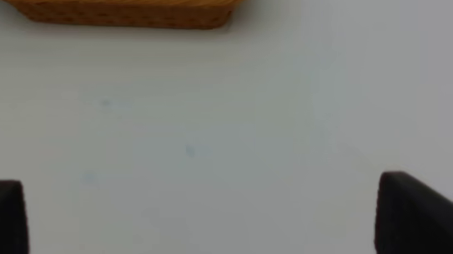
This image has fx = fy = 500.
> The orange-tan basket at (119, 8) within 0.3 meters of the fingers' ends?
No
